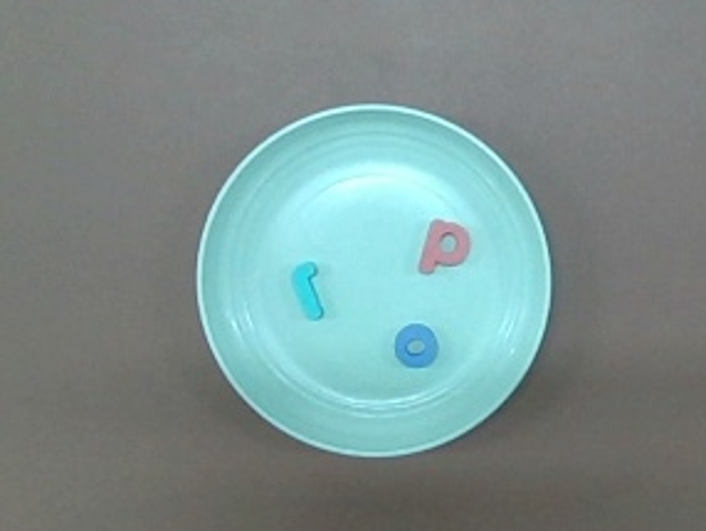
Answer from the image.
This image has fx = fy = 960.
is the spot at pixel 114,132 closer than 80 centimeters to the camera yep
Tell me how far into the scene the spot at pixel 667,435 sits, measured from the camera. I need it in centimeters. 55.1 centimeters
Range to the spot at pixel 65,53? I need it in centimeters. 56.3 centimeters
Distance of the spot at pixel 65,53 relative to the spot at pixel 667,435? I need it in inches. 16.3 inches
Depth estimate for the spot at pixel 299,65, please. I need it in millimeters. 551 millimeters
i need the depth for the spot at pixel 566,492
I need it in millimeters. 560 millimeters
